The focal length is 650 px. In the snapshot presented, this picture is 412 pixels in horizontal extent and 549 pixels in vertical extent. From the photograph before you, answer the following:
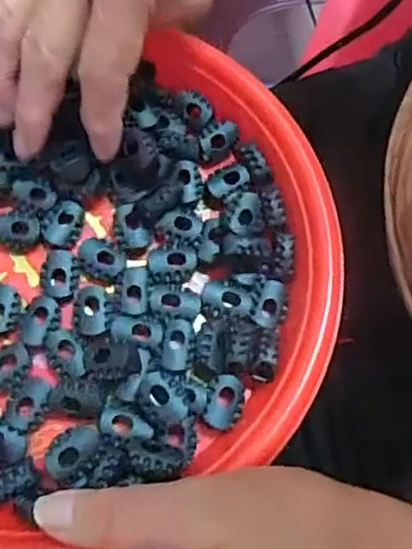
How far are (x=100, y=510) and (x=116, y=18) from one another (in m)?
0.176

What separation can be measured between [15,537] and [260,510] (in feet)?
0.295

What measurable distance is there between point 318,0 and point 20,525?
607 mm

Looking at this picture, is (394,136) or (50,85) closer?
(50,85)

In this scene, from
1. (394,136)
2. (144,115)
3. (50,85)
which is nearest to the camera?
(50,85)

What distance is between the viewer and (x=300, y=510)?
21.8cm

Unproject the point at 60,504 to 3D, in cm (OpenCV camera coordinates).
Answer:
(-5.2, 8.1, 23.1)

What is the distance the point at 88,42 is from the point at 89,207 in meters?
0.082

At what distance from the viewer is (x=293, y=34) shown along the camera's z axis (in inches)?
37.92

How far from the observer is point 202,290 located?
28.3 centimetres

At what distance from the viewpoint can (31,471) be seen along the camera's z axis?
247 millimetres

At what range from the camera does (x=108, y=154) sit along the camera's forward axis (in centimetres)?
27.5

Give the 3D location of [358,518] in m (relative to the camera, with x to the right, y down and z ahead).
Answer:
(0.049, 0.079, 0.221)

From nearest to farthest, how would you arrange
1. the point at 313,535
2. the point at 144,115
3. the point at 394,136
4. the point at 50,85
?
the point at 313,535 < the point at 50,85 < the point at 144,115 < the point at 394,136

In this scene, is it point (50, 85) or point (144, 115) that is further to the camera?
point (144, 115)

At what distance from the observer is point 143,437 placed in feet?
0.849

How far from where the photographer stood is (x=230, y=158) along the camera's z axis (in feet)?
1.018

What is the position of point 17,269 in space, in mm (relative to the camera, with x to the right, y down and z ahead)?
(-85, -2, 284)

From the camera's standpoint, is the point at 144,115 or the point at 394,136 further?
the point at 394,136

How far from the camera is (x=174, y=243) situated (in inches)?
11.29

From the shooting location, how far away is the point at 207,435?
27.3 cm

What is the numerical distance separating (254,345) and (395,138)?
18.8cm
